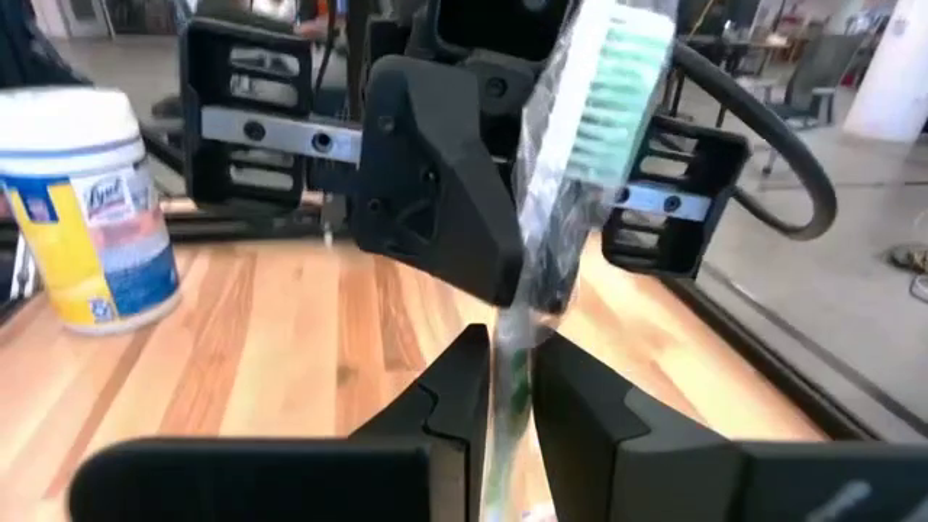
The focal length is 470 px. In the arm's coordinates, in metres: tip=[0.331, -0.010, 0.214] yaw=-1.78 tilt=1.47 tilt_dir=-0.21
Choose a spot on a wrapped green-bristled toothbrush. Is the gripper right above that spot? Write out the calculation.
Wrapped green-bristled toothbrush: pixel (595, 108)
Going straight down, the gripper lands at: (509, 343)
Gap right in the image ≈ 0.012 m
Gap up in the image ≈ 0.003 m
Image right, in the arm's axes = (cos(yaw), sin(yaw)) = (cos(-1.78), sin(-1.78)) = (-0.208, -0.978)
Image up, in the arm's axes = (-sin(yaw), cos(yaw)) = (0.978, -0.208)
Move = gap right × image right + gap up × image up = 0.012 × (-0.208, -0.978) + 0.003 × (0.978, -0.208) = (0.000, -0.012) m
Target = tip + move = (0.331, -0.010) + (0.000, -0.012) = (0.331, -0.022) m
Length of the move = √(0.000² + (-0.012)²) = 0.012 m
Lined up (within 0.02 m)? 0.012 < 0.02, so yes
